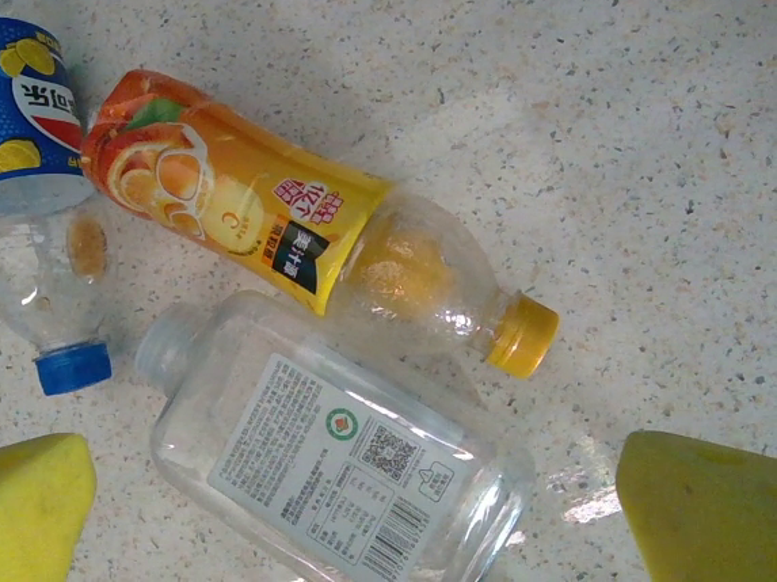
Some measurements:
With left and right reversed by mistake, which of the orange-labelled bottle seen at [235, 196] or the blue-labelled bottle seen at [4, 107] would be picked as 'the one on the right'?

The blue-labelled bottle

If the image were rotated 180 degrees in its own plane, which side of the blue-labelled bottle seen at [4, 107] would the orange-labelled bottle seen at [235, 196] be on, left or right?

Left

